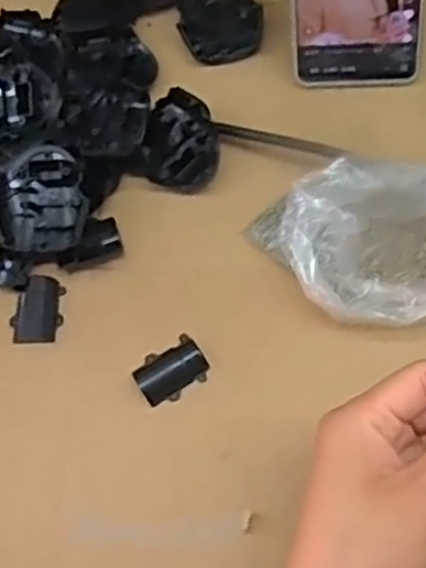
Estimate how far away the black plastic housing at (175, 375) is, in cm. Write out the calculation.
Endpoints: (140, 391), (202, 352)
Real size ≈ 4.0 cm
Size in pixels = √((202 − 140)² + (391 − 352)²) = 73 px
Focal length ≈ 730 px
Distance from the camera = focal length × real size / size in pixels = 730 × 4.0 / 73 = 40.0 cm
